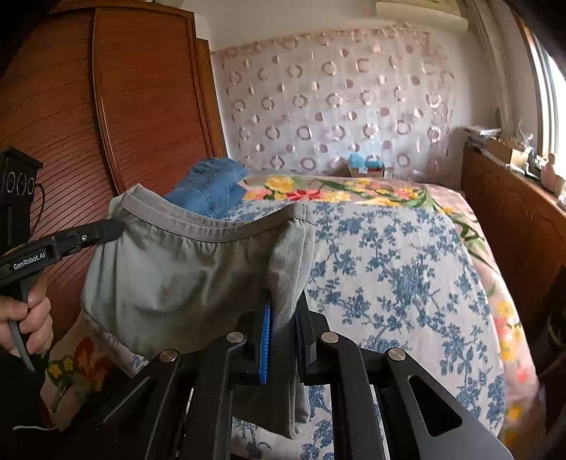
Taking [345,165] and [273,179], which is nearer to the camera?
[273,179]

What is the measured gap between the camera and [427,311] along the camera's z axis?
0.716 ft

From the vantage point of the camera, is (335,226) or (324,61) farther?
(324,61)

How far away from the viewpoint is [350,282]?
282mm

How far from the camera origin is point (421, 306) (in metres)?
0.23

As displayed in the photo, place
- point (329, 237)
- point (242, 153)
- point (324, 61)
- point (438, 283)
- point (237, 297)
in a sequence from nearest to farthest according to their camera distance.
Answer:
point (237, 297), point (438, 283), point (329, 237), point (324, 61), point (242, 153)

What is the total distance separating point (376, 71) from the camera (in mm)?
1293

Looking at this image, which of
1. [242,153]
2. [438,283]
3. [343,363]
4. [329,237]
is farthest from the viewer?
[242,153]

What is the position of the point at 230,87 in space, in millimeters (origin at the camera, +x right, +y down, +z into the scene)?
(-459, -1565, 1761)

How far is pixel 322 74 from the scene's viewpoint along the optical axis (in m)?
1.47

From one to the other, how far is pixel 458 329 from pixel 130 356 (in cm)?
42.2

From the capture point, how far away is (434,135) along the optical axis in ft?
4.54

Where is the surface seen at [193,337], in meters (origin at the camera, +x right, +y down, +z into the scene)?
(-0.061, 0.065, 0.144)

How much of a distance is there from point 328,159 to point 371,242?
5.880 feet

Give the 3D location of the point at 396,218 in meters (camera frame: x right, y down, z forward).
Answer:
(0.242, -0.057, 0.408)

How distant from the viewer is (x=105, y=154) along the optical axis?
0.60 metres

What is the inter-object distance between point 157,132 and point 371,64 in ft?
5.61

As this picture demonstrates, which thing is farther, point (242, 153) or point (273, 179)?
point (242, 153)

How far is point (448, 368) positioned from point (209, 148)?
4.608ft

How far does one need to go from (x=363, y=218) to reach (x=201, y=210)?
32.0 cm

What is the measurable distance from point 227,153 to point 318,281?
2277 millimetres

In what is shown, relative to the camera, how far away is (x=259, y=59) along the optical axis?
1523mm

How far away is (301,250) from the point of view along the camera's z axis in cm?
11.4
